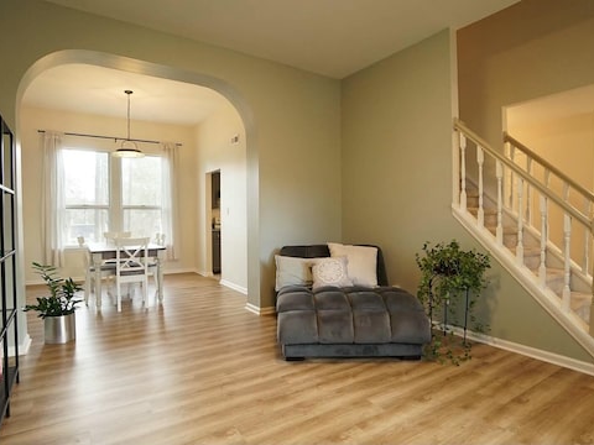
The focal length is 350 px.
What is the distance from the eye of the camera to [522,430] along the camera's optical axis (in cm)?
182

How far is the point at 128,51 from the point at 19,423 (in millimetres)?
2950

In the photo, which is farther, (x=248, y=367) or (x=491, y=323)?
(x=491, y=323)

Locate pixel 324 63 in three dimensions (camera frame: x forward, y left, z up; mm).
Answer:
(4121, -327, 1873)

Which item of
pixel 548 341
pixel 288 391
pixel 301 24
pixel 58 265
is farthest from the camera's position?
pixel 58 265

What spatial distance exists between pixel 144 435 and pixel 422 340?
6.34 ft

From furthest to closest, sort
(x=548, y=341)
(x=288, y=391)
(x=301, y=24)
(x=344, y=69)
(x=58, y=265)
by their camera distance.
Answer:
1. (x=58, y=265)
2. (x=344, y=69)
3. (x=301, y=24)
4. (x=548, y=341)
5. (x=288, y=391)

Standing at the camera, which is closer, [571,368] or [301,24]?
[571,368]

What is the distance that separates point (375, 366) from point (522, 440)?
100 centimetres

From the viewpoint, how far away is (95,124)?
20.0 ft

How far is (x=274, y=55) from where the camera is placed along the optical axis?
3.89 m

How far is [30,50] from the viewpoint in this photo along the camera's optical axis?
9.19 ft

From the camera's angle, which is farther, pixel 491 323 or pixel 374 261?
pixel 374 261

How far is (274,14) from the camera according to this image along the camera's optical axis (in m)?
3.05

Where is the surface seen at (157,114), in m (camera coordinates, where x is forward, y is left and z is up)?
(6.06, 2.43, 1.89)

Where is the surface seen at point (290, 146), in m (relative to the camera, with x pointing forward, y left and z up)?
(4.23, 0.08, 0.92)

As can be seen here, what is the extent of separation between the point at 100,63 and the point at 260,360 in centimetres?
305

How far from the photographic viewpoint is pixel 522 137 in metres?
4.85

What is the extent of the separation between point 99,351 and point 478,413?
2810mm

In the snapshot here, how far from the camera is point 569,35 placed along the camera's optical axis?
3.41 m

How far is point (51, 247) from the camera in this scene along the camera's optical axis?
223 inches

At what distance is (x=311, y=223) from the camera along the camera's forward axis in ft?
14.5

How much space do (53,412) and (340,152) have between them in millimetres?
3876
